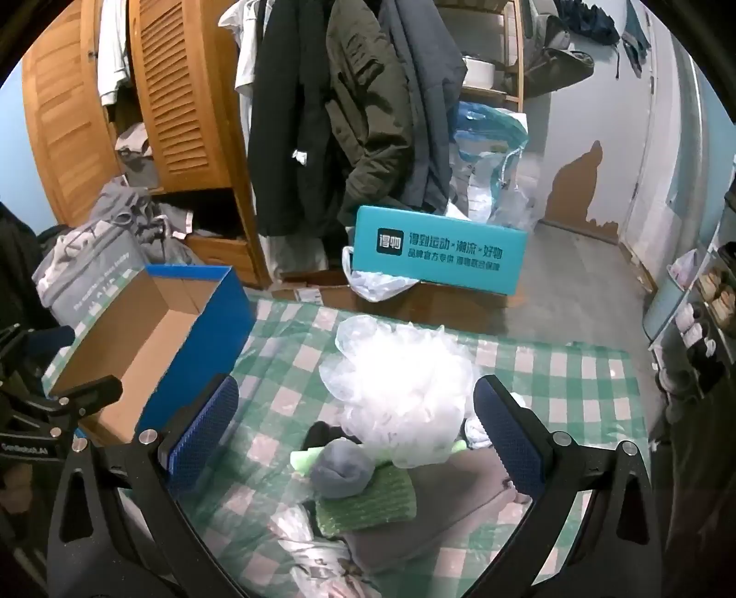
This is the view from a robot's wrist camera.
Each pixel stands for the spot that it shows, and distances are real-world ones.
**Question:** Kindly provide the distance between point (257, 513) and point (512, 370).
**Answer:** Roughly 14.3 inches

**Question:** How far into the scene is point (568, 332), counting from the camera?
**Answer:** Roughly 31.3 inches

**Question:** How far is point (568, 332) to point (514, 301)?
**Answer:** Roughly 17.6 inches

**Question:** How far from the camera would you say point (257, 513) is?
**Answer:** Roughly 8.9 inches

